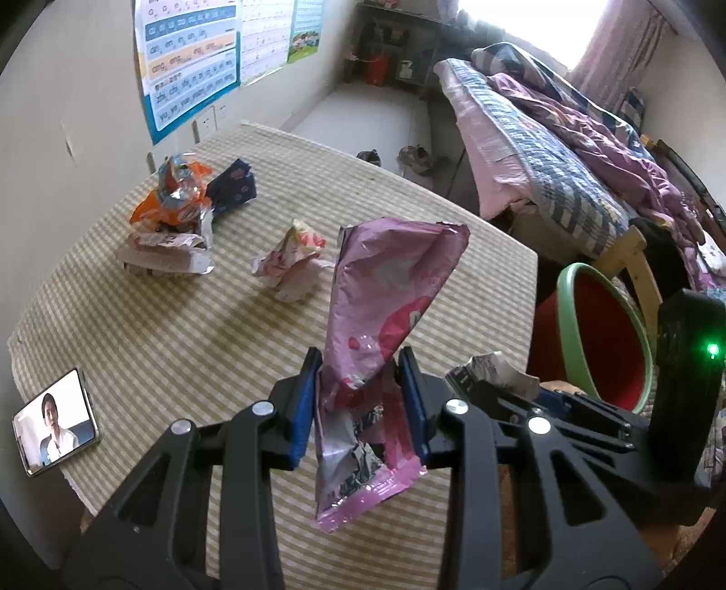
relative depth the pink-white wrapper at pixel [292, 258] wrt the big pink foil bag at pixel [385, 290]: 104 mm.
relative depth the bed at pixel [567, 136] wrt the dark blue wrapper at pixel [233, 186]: 452 mm.
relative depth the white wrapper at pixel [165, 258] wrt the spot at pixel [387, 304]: 97 mm.
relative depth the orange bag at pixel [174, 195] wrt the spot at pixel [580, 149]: -510 mm.
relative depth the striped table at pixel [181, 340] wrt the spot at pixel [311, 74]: -969 mm.
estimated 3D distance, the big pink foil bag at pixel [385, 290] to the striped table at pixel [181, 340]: 192 mm.
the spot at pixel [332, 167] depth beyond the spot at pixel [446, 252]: 237 mm.
